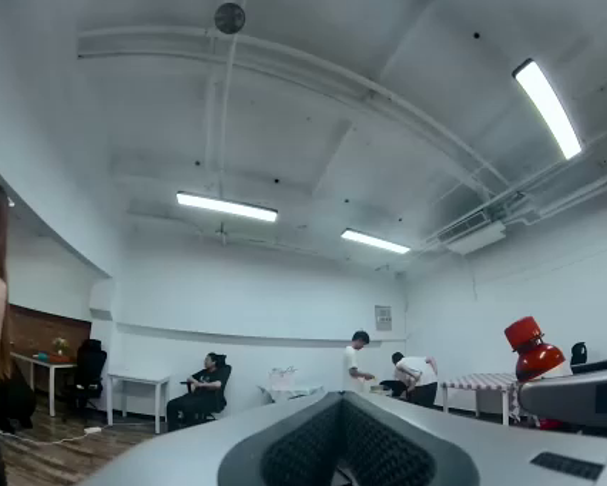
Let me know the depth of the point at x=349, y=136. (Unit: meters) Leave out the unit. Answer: 2.529
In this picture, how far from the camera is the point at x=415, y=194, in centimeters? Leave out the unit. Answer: 327.0
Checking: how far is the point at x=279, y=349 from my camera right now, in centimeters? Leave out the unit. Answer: 372.4
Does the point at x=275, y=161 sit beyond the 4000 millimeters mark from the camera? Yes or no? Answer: no
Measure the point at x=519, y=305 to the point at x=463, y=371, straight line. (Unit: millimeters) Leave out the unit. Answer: 1637
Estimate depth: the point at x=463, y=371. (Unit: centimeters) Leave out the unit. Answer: 290.6
